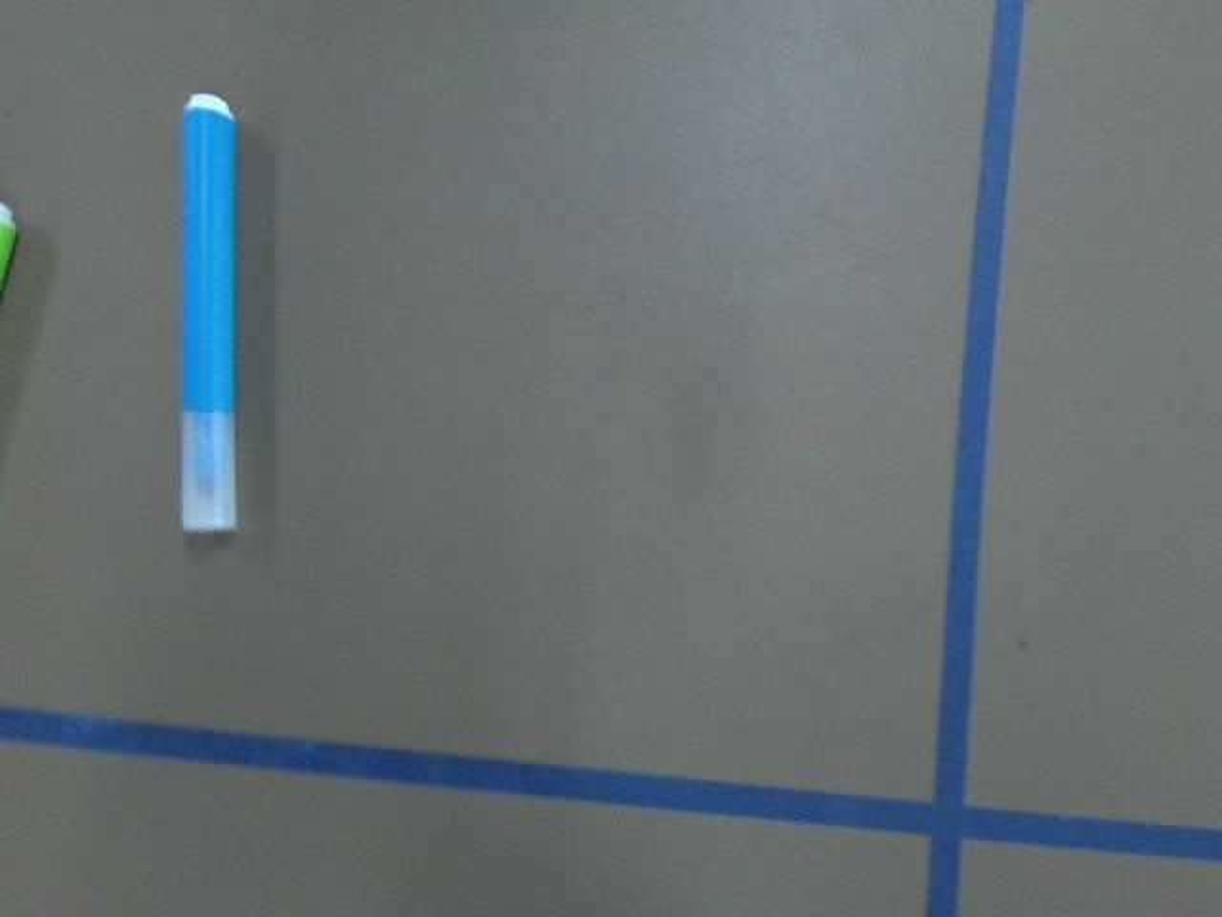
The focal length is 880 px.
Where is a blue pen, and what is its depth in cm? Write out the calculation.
Location: (210, 128)
Edge pixels: (209, 96), (209, 530)
Size in pixels = 530 - 96 = 434 px
True size: about 13.0 cm
Distance = focal length * true size / size in pixels = 880 * 13.0 / 434 = 26.4 cm
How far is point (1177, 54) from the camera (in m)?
0.27
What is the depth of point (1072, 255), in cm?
26.2
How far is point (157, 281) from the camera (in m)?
0.26
